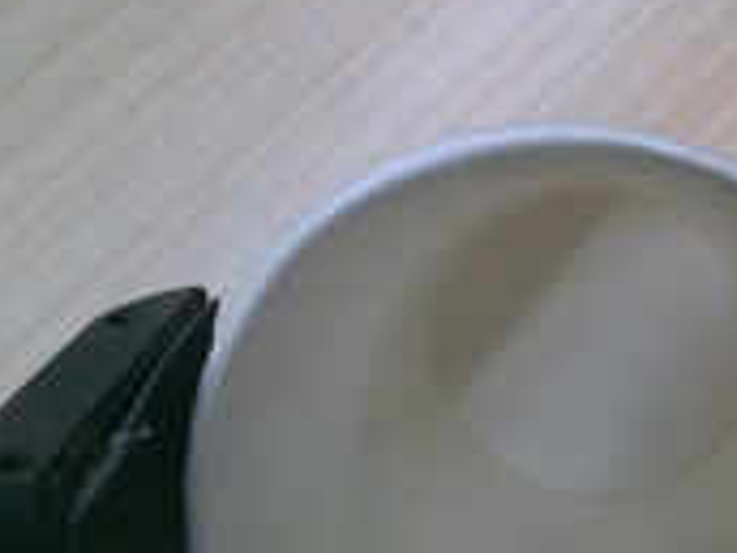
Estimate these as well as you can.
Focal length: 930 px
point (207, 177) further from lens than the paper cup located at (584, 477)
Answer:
Yes.
